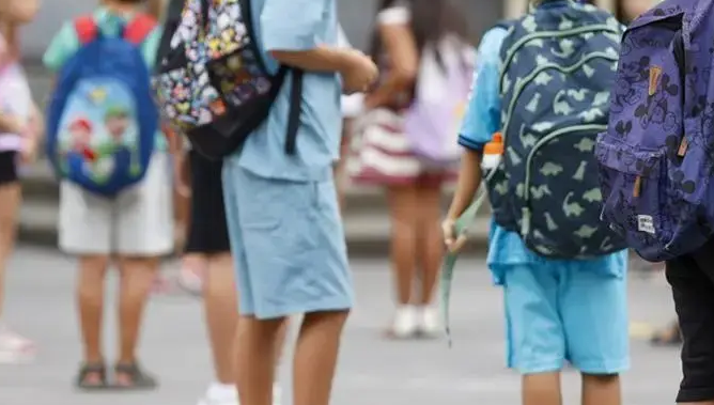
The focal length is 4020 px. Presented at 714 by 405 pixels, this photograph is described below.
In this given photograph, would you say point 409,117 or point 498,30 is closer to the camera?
point 498,30

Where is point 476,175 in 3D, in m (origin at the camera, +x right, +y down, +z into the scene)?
(0.34, -0.08, 11.50)

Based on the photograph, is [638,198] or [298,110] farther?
[298,110]

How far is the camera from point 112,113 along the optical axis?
16.1 m

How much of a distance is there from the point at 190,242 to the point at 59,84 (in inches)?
56.8

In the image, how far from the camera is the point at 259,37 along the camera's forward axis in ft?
39.3

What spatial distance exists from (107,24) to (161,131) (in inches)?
39.5

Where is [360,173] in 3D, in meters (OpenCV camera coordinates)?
(0.02, -0.15, 20.77)

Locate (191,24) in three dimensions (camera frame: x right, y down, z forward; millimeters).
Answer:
(-507, -548, 12334)

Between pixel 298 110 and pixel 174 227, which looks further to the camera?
pixel 174 227

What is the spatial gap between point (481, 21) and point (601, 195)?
2221 centimetres

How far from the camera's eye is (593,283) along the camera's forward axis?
1133cm

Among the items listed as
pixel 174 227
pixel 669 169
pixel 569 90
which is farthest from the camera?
pixel 174 227

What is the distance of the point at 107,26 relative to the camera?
16.4 metres

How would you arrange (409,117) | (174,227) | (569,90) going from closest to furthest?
(569,90) < (409,117) < (174,227)

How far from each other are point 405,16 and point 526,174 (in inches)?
368

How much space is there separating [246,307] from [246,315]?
0.09 ft

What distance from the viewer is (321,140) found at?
12.1 metres

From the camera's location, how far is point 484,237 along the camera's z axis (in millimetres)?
27430

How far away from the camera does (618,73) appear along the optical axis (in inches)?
375

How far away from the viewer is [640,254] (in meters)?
9.33

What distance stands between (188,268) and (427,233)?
3.61 metres

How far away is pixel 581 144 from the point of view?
35.7 ft
